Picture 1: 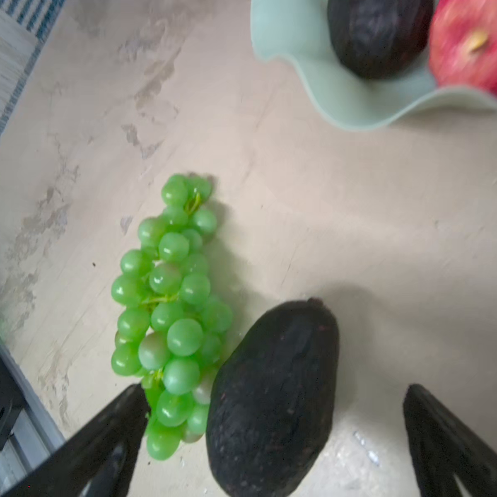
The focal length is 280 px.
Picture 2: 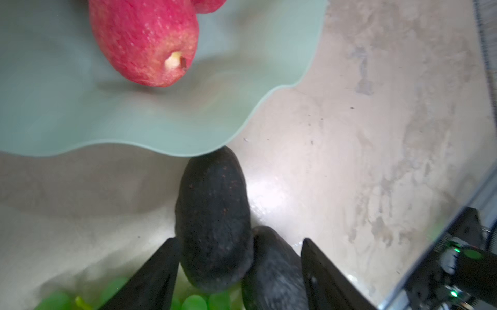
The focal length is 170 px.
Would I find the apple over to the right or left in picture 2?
Left

